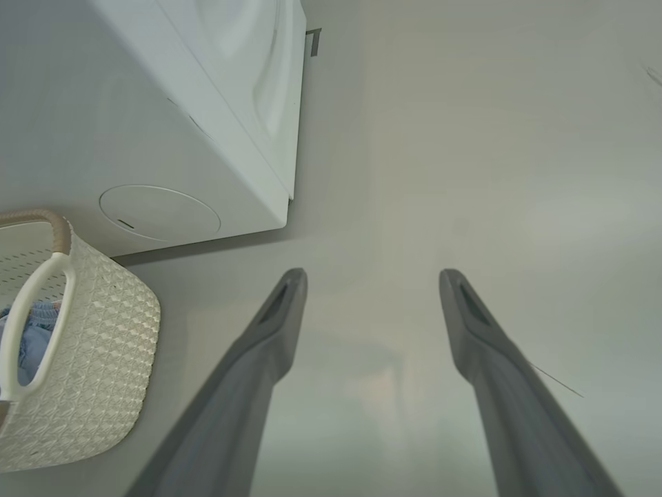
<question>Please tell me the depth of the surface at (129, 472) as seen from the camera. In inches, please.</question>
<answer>12.3</answer>
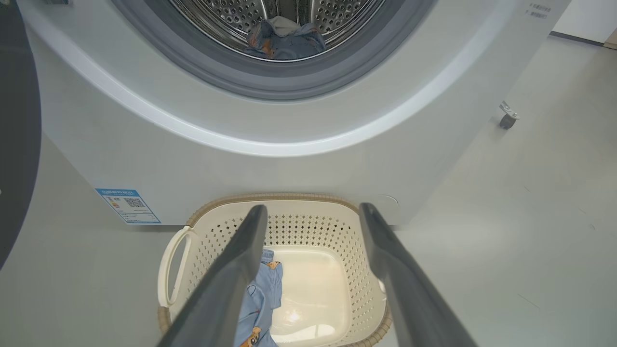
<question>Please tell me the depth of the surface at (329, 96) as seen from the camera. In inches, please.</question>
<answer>10.5</answer>
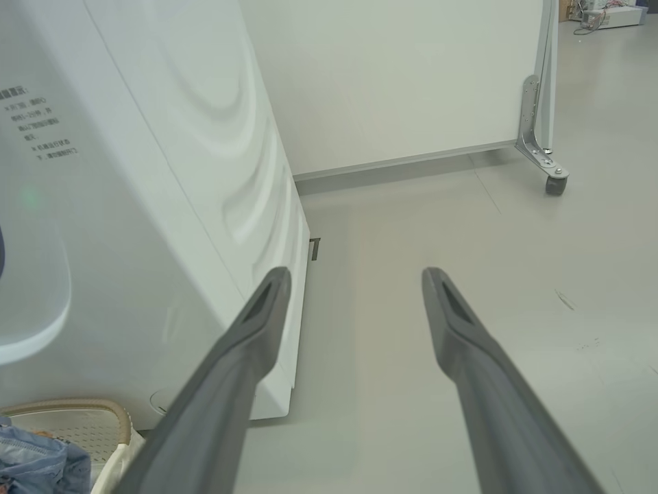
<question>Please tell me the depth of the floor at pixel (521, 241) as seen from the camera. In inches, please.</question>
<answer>25.6</answer>
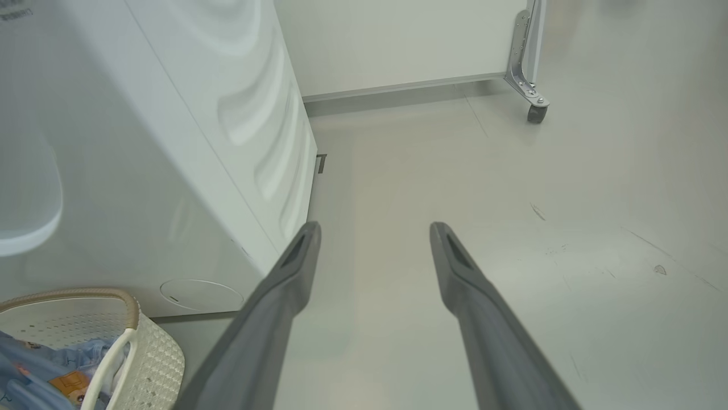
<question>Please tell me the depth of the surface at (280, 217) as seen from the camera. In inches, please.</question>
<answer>16.3</answer>
